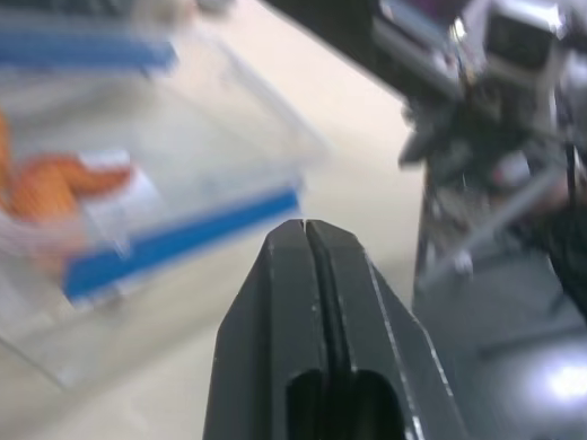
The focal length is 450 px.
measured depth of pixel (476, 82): 282 mm.
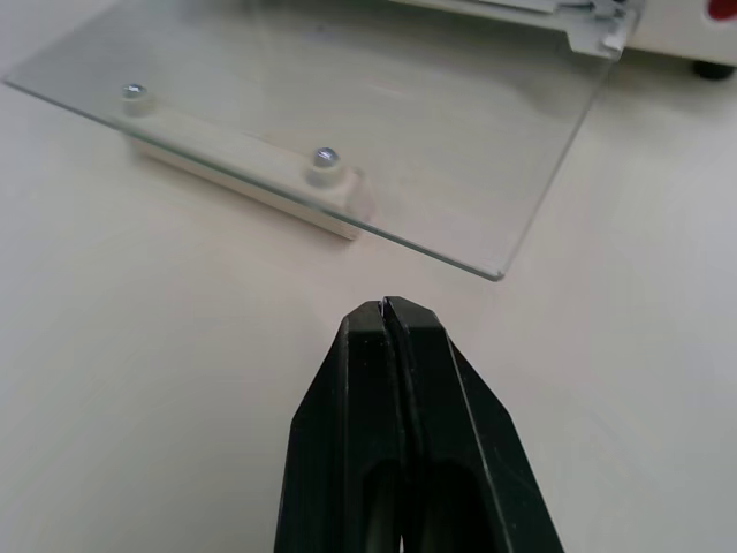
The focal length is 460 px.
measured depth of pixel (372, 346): 71 mm.
